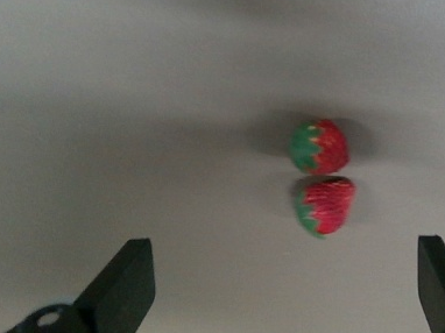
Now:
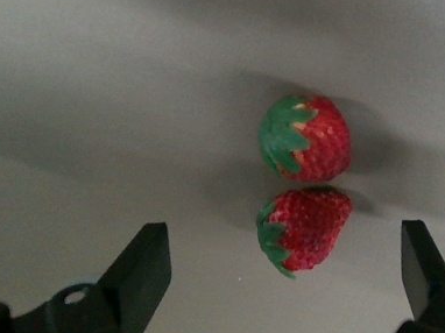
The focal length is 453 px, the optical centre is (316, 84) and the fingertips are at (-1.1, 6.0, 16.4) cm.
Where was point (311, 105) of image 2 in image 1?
[320, 126]
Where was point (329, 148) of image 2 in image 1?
[334, 151]
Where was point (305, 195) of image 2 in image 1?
[324, 184]
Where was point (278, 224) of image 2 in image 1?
[308, 204]
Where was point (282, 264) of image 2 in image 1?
[315, 231]
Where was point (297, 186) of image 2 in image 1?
[318, 178]
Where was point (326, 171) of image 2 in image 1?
[335, 165]
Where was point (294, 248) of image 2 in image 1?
[321, 219]
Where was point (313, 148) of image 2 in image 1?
[325, 152]
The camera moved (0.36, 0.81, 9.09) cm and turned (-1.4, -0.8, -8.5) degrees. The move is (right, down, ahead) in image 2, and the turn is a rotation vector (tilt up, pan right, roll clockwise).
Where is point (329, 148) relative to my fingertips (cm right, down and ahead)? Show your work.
Match in image 1: (334, 151)
Lens distortion: small
Corrected for the turn = (334, 151) rotated by (1.4, 0.8, 8.5) degrees = (331, 142)
Shift in y = 142 - 148 = -6 px, too small to triangulate
Estimated depth: about 16.1 cm
Right of the camera = (x - centre x) * depth / focal length = (329 - 316) * 16.1 / 453 = 0.5 cm
Down from the camera = (y - centre y) * depth / focal length = (148 - 84) * 16.1 / 453 = 2.3 cm
From the fingertips = (right, down, depth) - fingertips = (0.5, 2.3, 16.1) - (-1.1, 6.0, 16.4) = (1.6, -3.7, -0.3) cm
If I closed now, would that point be between the fingertips? no
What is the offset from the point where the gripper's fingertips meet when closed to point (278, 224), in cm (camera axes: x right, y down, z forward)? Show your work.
Match in image 1: (308, 204)
Lens distortion: small
Corrected for the turn = (308, 204) rotated by (1.4, 0.8, 8.5) degrees = (298, 190)
Shift in y = 190 - 224 = -34 px
Pixels from centre = 190 - 84 = 106 px
Depth = (focal length * move down - pixels from centre * move ahead) / shift = (453 * 0.81 - 106 * 9.09) / (-34) = (366.93 - 963.54) / (-34) = -596.61 / (-34) = 17.5 cm
Right of the camera = (x - centre x) * depth / focal length = (278 - 316) * 17.5 / 453 = -1.5 cm
Down from the camera = (y - centre y) * depth / focal length = (224 - 84) * 17.5 / 453 = 5.4 cm
From the fingertips = (right, down, depth) - fingertips = (-1.5, 5.4, 17.5) - (-1.1, 6.0, 16.4) = (-0.4, -0.6, 1.1) cm
If I closed now, would that point be between the fingertips? maybe
